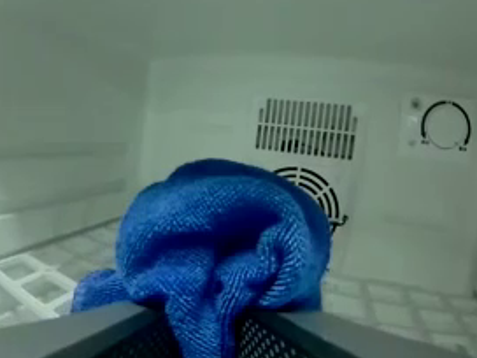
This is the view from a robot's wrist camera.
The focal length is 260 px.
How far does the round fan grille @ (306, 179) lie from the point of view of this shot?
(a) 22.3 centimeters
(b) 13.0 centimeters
a
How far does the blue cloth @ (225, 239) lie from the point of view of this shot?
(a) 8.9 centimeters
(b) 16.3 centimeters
a
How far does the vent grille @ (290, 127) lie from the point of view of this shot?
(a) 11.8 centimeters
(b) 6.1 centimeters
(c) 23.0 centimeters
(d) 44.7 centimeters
c
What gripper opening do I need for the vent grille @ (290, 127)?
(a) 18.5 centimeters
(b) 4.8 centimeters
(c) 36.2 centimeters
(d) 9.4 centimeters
b
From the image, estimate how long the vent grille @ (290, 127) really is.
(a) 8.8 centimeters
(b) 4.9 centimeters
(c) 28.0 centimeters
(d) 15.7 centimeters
a
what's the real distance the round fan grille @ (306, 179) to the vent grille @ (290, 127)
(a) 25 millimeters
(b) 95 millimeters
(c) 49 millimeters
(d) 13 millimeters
c
